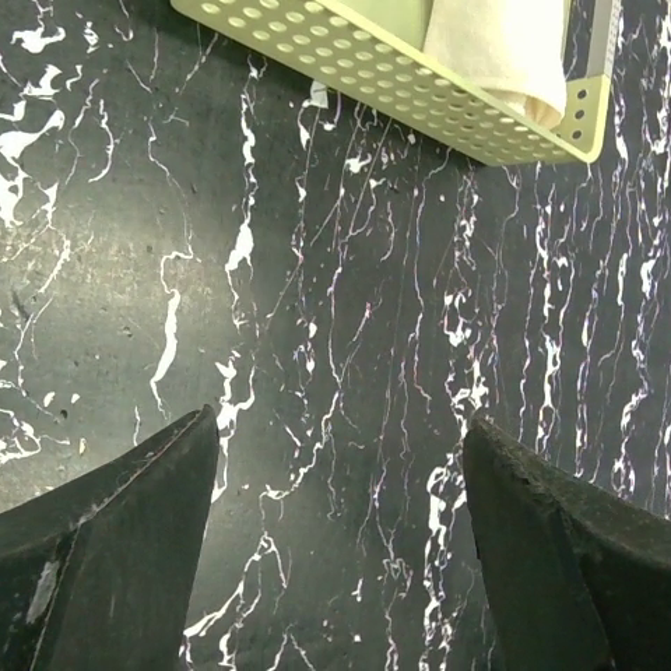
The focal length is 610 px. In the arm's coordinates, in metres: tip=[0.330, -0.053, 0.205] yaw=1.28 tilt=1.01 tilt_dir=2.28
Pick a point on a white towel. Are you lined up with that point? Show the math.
White towel: at (492, 38)
Where the gripper would land if lowered vertically: (92, 357)
Gap right in the image ≈ 0.235 m
Gap up in the image ≈ 0.194 m
Image right, in the arm's axes = (cos(yaw), sin(yaw)) = (cos(1.28), sin(1.28)) = (0.287, 0.958)
Image up, in the arm's axes = (-sin(yaw), cos(yaw)) = (-0.958, 0.287)
Move = gap right × image right + gap up × image up = 0.235 × (0.287, 0.958) + 0.194 × (-0.958, 0.287) = (-0.118, 0.281) m
Target = tip + move = (0.330, -0.053) + (-0.118, 0.281) = (0.212, 0.228) m
Distance to move = √((-0.118)² + 0.281²) = 0.305 m
Lined up (within 0.02 m)? 0.305 ≥ 0.02, so no
